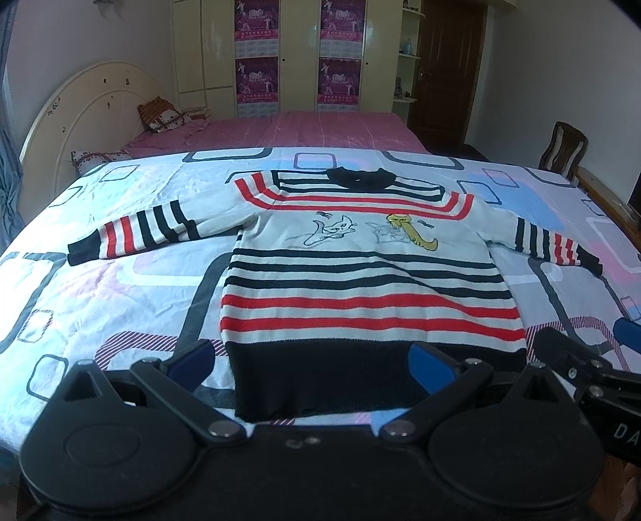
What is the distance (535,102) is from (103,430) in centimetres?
327.0

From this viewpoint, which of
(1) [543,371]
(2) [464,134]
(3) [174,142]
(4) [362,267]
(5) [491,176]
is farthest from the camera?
(2) [464,134]

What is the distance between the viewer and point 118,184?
637 mm

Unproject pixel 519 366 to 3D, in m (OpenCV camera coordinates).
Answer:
(0.265, 0.122, 0.304)

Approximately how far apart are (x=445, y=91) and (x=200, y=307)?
3624 mm

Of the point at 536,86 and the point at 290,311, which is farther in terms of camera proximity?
the point at 536,86

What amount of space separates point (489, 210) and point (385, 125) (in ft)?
4.86

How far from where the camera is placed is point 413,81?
2687 mm

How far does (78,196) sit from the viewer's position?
0.59 meters

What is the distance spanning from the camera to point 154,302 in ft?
1.20

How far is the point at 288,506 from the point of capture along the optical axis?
0.128 feet

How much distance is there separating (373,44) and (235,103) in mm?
1407

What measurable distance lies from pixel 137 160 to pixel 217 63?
6.758 feet

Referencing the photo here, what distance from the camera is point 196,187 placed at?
61.6 centimetres

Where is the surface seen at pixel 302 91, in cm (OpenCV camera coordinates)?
(-10.8, -165.6, 239.2)

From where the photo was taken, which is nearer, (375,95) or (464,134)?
(375,95)

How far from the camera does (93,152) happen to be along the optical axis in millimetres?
1133

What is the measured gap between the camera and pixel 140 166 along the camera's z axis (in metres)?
0.72

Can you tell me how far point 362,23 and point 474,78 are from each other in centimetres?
162.6

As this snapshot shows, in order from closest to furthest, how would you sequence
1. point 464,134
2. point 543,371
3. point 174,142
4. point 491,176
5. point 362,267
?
point 543,371, point 362,267, point 491,176, point 174,142, point 464,134

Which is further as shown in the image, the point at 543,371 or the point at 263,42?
the point at 263,42

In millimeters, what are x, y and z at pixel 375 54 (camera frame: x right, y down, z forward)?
(562, -1991, 2164)

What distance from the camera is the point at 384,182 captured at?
63.8 centimetres
